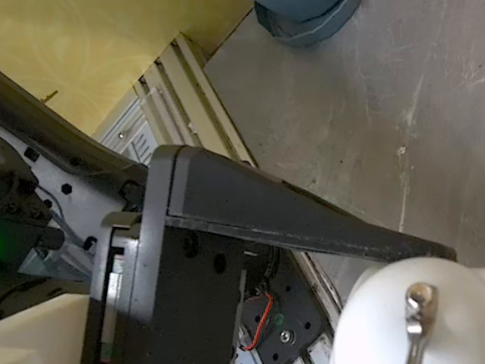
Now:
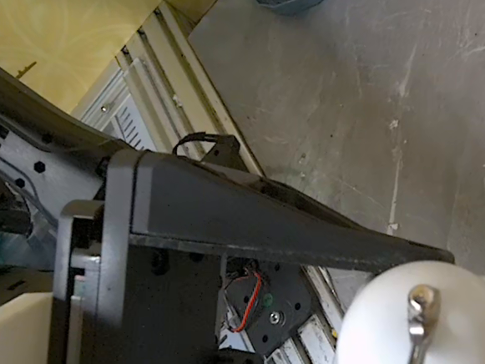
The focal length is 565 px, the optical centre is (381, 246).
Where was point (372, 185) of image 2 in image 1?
[380, 210]
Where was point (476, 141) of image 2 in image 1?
[480, 167]
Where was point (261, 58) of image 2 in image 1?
[274, 87]
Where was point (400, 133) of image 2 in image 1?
[407, 160]
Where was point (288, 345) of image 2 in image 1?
[298, 363]
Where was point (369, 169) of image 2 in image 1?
[377, 193]
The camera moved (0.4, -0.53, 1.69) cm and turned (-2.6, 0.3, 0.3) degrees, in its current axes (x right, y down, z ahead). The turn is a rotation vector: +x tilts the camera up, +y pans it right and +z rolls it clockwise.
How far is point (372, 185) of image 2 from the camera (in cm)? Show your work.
Same point in image 1: (380, 210)
Lens distortion: small
Without the rotation = (380, 210) rotated by (2.6, -0.3, -0.3) degrees = (377, 184)
Shift in x = 377 - 372 = 5 px, too small to triangulate
Depth by eye ~ 46.5 cm
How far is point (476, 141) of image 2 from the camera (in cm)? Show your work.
Same point in image 1: (480, 167)
Lens distortion: small, but non-square pixels can throw off triangulation
Depth by eye ~ 42.9 cm
